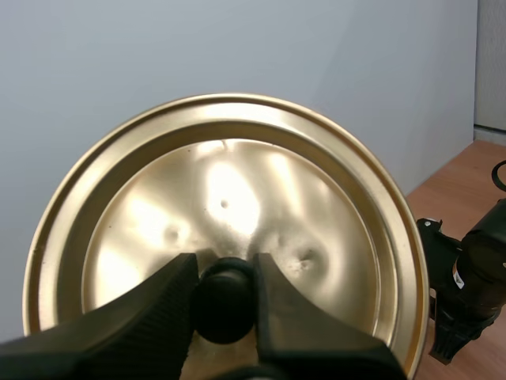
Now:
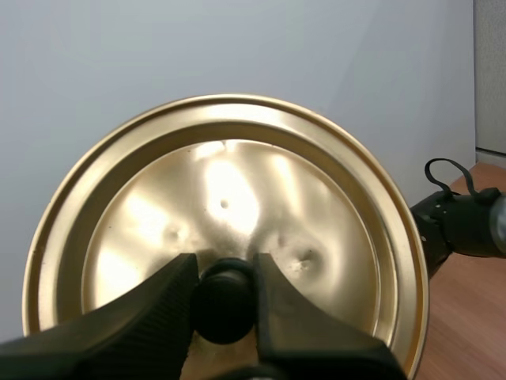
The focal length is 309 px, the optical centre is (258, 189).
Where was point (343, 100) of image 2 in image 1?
[338, 67]
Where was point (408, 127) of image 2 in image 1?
[406, 100]
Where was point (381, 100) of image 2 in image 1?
[379, 69]
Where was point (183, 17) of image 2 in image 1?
out of view
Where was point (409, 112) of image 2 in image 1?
[407, 84]
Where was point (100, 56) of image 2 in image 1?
out of view
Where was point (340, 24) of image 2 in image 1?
out of view
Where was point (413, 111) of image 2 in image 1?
[412, 82]
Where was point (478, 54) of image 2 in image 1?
[482, 21]
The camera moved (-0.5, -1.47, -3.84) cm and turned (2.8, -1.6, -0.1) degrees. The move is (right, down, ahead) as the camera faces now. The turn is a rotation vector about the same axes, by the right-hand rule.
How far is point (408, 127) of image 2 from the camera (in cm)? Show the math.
Match in image 1: (406, 100)
Lens distortion: small
Without the rotation = (406, 100) rotated by (-2.8, 1.6, 0.1) degrees = (415, 115)
Parallax in y = 115 − 127 = -12 px
Pixels from centre = 115 − 189 = -74 px
Depth = (focal length × move down − pixels from centre × move ahead) ÷ parallax = (309 × (-1.47) − (-74) × (-3.84)) ÷ (-12) = (-454.23 − 284.16) ÷ (-12) = -738.39 ÷ (-12) = 61.5 cm
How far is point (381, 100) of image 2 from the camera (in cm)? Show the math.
Match in image 1: (379, 69)
Lens distortion: small
Without the rotation = (379, 69) rotated by (-2.8, 1.6, 0.1) degrees = (387, 85)
Parallax in y = 85 − 100 = -15 px
Pixels from centre = 85 − 189 = -104 px
Depth = (focal length × move down − pixels from centre × move ahead) ÷ parallax = (309 × (-1.47) − (-104) × (-3.84)) ÷ (-15) = (-454.23 − 399.36) ÷ (-15) = -853.59 ÷ (-15) = 56.9 cm
